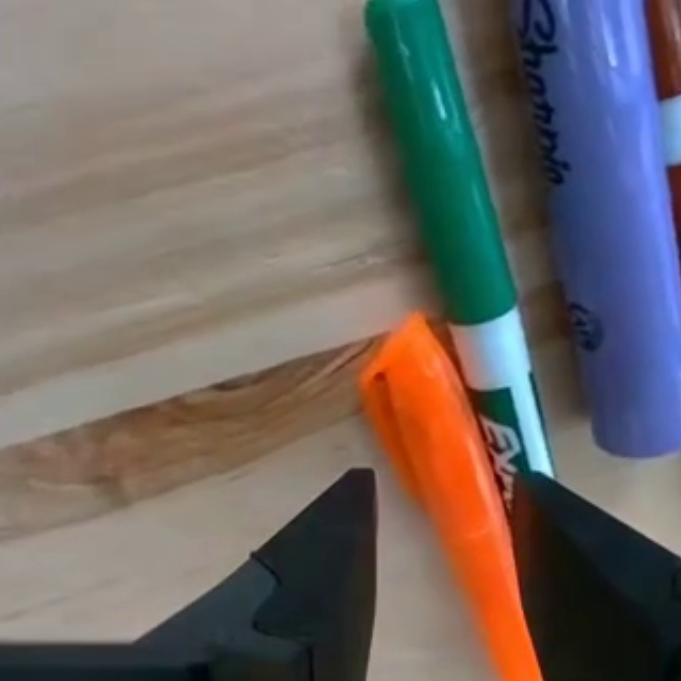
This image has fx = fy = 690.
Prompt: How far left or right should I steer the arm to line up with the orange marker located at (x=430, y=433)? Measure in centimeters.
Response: left 0.4

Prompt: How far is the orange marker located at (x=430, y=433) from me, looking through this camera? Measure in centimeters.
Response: 11.7

